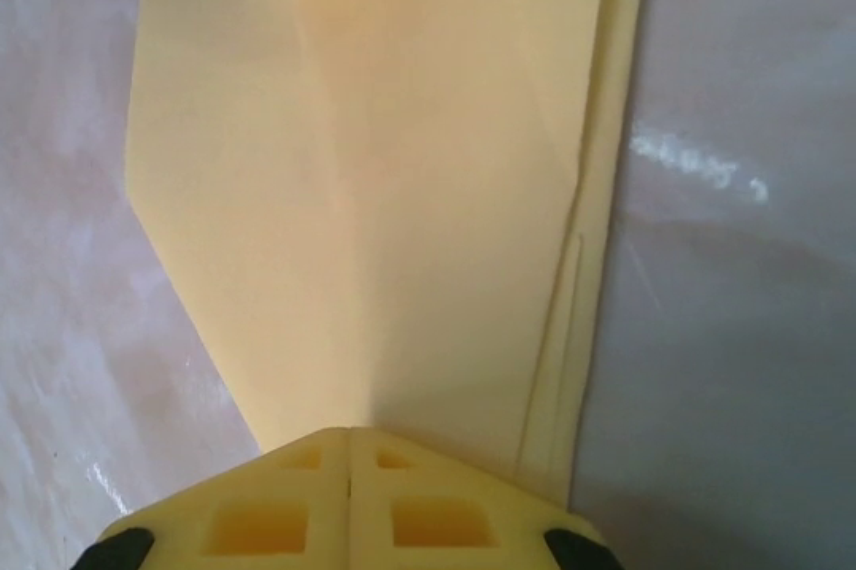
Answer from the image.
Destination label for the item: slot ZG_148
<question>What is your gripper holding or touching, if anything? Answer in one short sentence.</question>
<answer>My closed gripper seems to be at the lower end of a pale yellow, folded sheet, though I can't tell whether it's gripping it.</answer>
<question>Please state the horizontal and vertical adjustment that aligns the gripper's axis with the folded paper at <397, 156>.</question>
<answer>Right: 0.6 centimeters / up: 4.3 centimeters.</answer>
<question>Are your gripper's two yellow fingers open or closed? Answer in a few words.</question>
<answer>Closed, fingers together</answer>
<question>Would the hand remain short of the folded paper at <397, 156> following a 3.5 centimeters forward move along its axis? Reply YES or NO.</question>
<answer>NO.</answer>
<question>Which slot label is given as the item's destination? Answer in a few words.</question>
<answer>Slot ZG_148</answer>
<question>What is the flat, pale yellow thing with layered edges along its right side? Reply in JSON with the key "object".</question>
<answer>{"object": "folded paper"}</answer>
